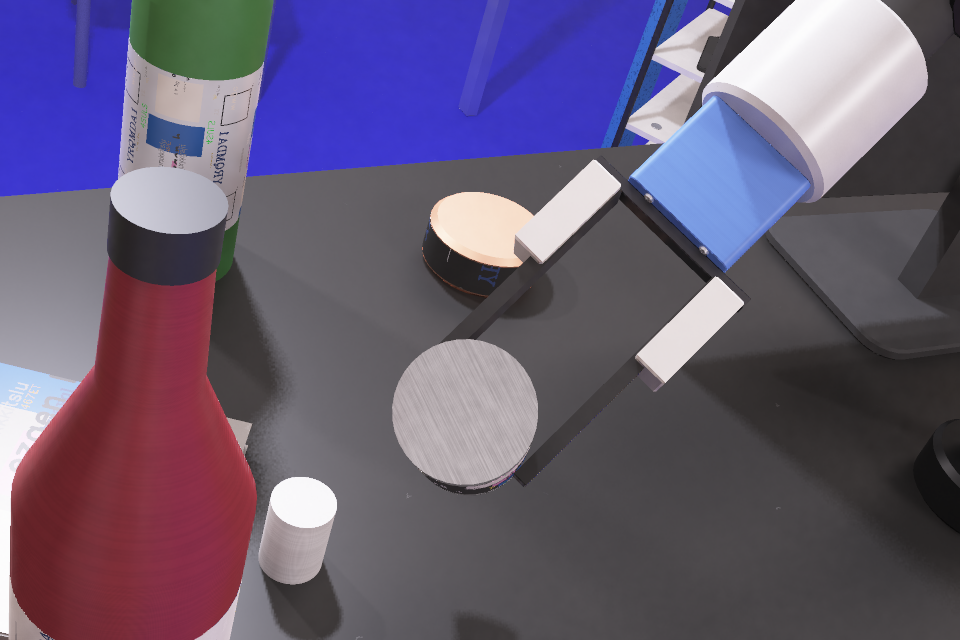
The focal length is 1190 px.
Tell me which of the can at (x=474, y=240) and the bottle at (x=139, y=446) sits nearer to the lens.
the bottle
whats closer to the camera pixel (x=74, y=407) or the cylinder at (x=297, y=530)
pixel (x=74, y=407)
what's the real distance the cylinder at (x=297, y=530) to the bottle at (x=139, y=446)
~23.9 cm
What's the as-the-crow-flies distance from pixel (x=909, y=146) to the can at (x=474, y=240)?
~32.4 cm
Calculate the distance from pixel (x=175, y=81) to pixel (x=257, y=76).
~4.9 cm
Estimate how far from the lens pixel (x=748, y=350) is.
~85.1 cm
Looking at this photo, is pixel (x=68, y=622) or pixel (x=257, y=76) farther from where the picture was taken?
pixel (x=257, y=76)
